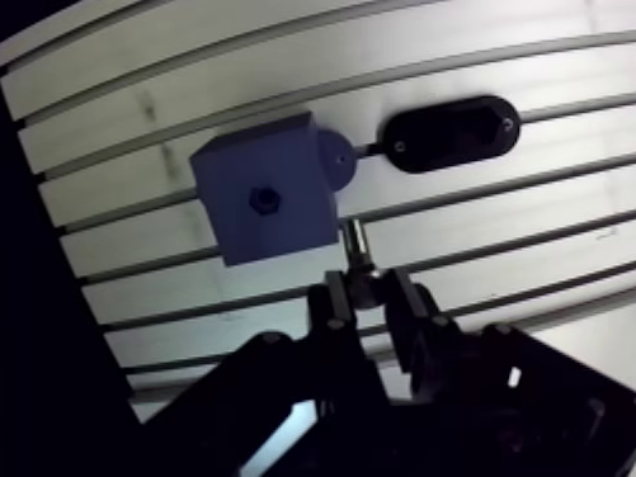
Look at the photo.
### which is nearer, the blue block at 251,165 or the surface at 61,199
The blue block at 251,165 is closer to the camera.

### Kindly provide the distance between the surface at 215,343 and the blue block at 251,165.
They're about 19 cm apart.

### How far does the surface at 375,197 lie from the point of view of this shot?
36 cm, roughly.

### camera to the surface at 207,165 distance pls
Around 28 cm.

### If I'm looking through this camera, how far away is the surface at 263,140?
The camera is 28 cm from the surface at 263,140.

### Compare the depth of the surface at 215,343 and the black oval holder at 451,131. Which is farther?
The surface at 215,343 is further.

